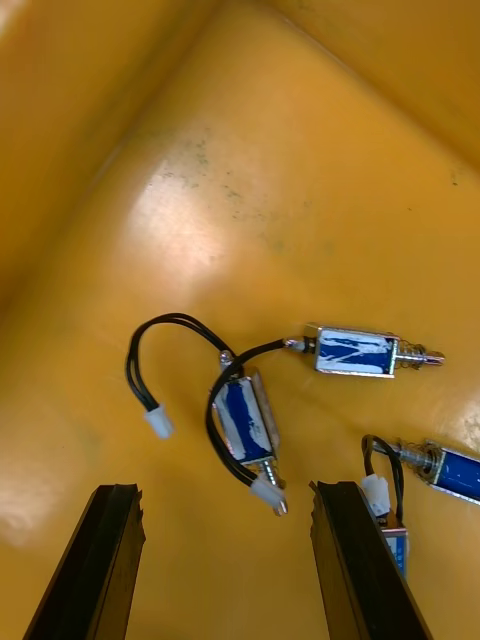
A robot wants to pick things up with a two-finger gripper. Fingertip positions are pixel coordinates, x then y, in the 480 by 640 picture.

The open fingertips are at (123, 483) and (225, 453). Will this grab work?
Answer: No

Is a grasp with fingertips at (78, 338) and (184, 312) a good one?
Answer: No

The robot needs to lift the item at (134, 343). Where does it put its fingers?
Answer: [[107, 397], [187, 364]]

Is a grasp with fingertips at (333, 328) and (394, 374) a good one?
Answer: No

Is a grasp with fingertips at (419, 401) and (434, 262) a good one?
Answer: No

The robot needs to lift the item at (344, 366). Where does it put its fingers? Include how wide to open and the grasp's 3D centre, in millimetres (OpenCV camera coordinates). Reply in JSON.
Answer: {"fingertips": [[356, 402], [370, 300]], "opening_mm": 39, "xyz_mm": [50, 16, 147]}

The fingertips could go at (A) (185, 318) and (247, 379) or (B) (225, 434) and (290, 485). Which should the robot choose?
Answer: B

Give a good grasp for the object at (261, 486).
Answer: [[221, 423], [296, 491]]

